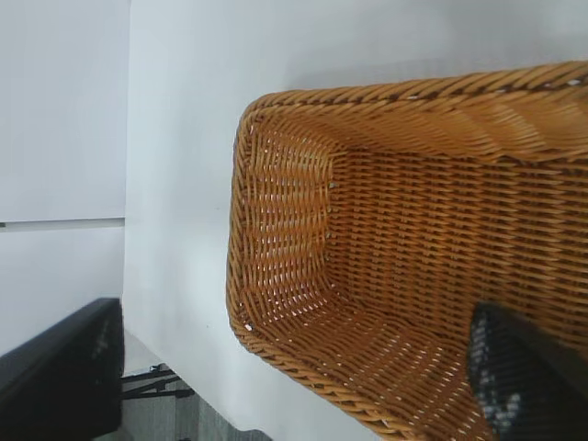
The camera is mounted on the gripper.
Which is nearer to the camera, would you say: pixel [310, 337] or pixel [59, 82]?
pixel [310, 337]
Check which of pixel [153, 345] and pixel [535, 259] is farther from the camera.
Pixel [153, 345] lies farther out.
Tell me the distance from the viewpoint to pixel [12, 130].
Estimated at 27.1 in.
